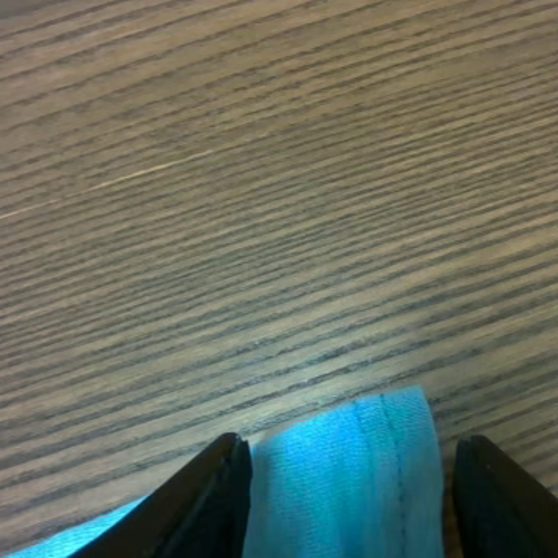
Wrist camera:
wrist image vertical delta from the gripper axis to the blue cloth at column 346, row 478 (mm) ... down by 10
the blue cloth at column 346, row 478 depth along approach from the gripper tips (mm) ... 5
